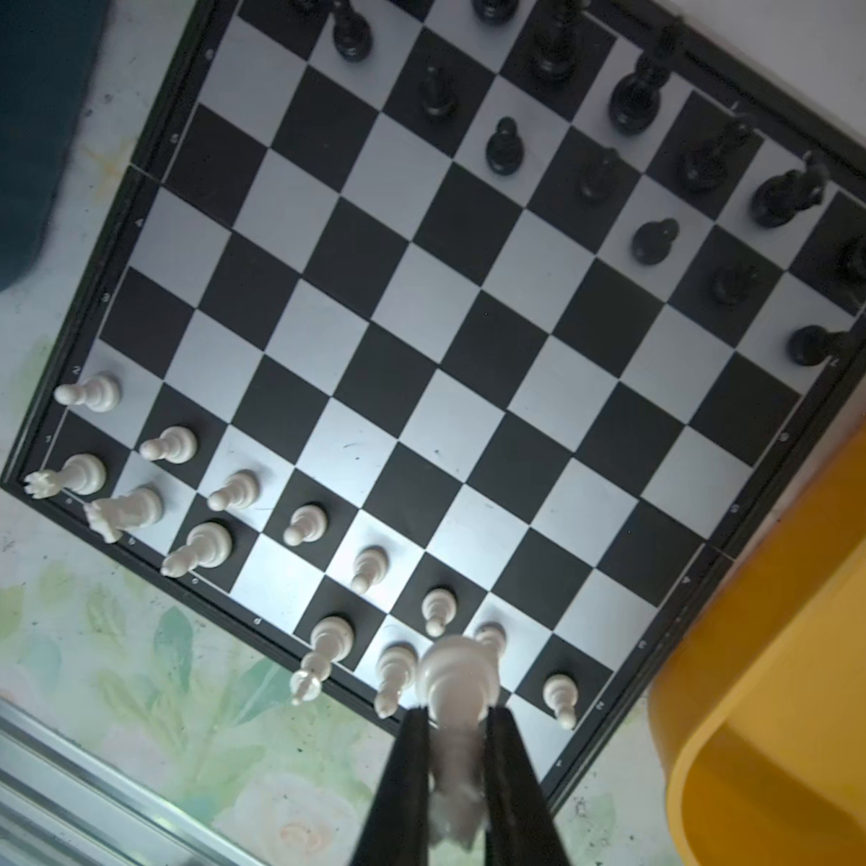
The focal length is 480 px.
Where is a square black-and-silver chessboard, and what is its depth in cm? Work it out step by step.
Position in the image: (417, 301)
Edges: (145, 128), (758, 522)
Apparent span = sqrt((758 - 145)^2 + (522 - 128)^2) = 729 px
True span: about 31.5 cm
Depth = focal length * true span / apparent span = 480 * 31.5 / 729 = 20.7 cm
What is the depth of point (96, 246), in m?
0.217
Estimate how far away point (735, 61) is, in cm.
19.4
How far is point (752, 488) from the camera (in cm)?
21.7
